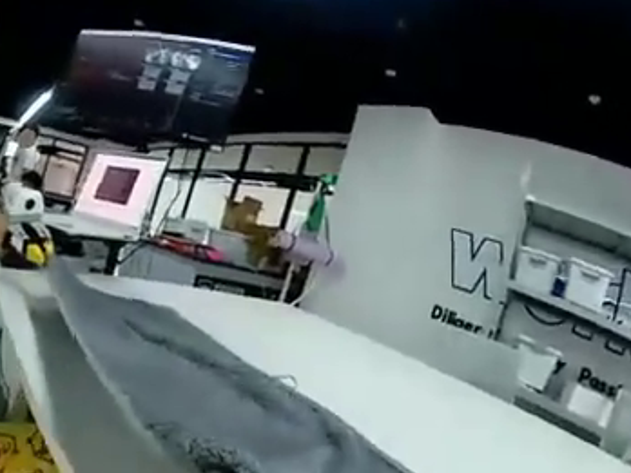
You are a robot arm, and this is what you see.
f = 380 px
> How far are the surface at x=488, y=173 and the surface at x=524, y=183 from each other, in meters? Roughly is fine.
Around 0.31 meters
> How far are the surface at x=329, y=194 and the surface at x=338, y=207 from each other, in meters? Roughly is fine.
Around 0.25 meters
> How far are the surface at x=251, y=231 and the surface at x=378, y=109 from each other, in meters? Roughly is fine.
Around 1.64 meters
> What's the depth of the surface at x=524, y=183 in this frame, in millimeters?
Around 2692 millimeters
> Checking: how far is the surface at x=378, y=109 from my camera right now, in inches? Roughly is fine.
Around 134 inches
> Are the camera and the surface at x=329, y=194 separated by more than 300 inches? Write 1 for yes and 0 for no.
0
